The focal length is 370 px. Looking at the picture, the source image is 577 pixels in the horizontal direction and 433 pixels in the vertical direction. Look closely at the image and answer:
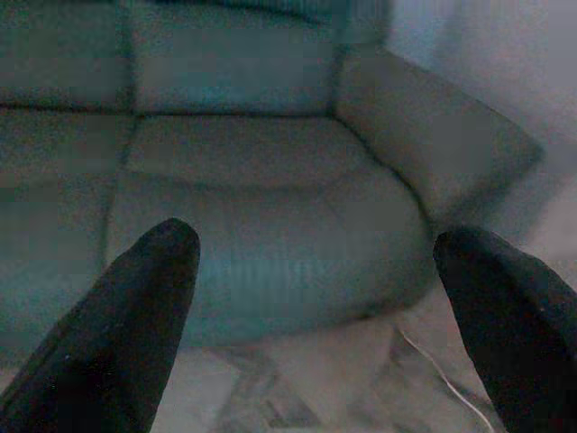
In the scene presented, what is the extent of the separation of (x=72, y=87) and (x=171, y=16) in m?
0.292

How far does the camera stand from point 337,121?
98.3cm

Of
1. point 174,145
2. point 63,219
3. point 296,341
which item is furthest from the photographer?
point 296,341

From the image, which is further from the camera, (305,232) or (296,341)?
(296,341)

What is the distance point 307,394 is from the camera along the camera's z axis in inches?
34.53

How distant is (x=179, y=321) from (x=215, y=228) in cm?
55.3

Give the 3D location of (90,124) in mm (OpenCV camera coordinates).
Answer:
(-457, -201, 831)

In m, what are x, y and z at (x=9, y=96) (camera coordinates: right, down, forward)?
(-0.654, -0.272, 0.846)

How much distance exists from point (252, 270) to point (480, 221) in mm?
505

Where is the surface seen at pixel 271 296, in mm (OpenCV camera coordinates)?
(-33, 150, 656)

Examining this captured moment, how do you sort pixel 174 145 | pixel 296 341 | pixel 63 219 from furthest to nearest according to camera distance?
pixel 296 341 > pixel 174 145 > pixel 63 219

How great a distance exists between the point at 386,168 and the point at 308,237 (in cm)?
28.4

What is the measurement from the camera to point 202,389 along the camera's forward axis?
33.44 inches

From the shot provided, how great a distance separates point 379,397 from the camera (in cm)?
89.8

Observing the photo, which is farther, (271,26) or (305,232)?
(271,26)

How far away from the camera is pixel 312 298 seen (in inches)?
26.73

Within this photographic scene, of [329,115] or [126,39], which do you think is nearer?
[126,39]

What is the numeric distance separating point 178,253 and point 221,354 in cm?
90.2

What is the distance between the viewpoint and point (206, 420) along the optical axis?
810 millimetres

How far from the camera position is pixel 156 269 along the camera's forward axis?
0.076 m

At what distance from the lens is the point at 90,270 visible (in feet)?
1.874

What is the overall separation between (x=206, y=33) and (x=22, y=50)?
416 mm

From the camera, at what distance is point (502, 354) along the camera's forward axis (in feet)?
0.245
